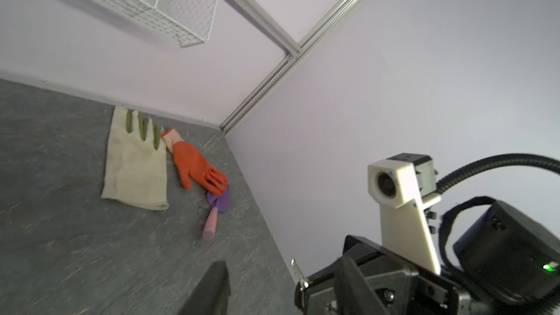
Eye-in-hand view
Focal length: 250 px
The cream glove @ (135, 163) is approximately 12cm in width.
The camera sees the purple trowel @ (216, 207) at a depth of 65cm.
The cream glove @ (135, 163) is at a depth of 55cm.
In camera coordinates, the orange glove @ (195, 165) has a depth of 68cm.
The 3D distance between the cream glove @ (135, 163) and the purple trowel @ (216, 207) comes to 22cm.
